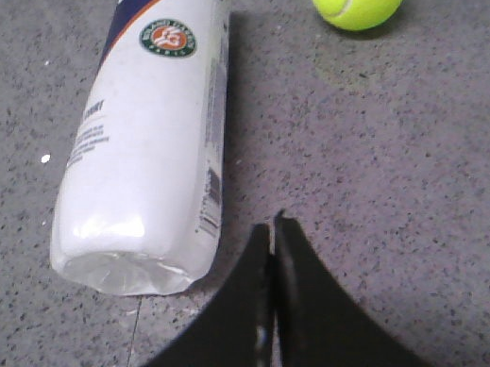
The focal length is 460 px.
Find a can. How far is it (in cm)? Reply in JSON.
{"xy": [139, 208], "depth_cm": 17.6}
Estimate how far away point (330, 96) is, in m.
0.291
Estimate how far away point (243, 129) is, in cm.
27.9
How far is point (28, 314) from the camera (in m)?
0.220
